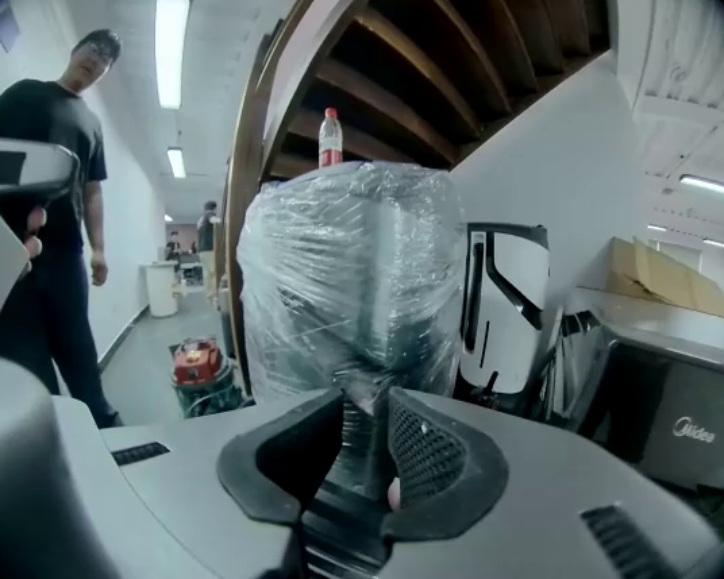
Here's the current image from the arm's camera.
From where this photo was taken, how far away is point (377, 254)?
Answer: approx. 13.4 inches
Say the depth of point (465, 249).
Answer: approx. 19.7 inches
Which of these is closer to the viewer: point (307, 181) or point (493, 238)?
Answer: point (307, 181)
If I drew a straight line from point (307, 181) to point (377, 254), how long would it be?
Answer: approx. 8.2 inches
